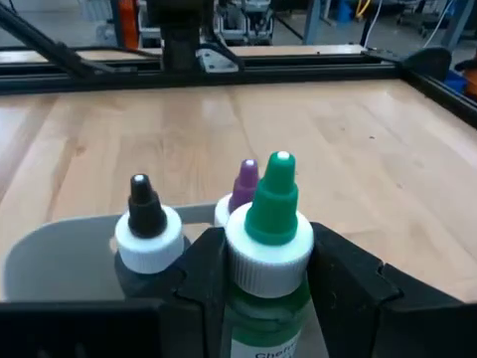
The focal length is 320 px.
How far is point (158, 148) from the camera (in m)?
0.351
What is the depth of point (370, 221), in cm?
27.8
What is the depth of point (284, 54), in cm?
60.7
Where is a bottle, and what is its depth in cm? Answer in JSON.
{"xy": [267, 230], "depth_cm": 9.0}
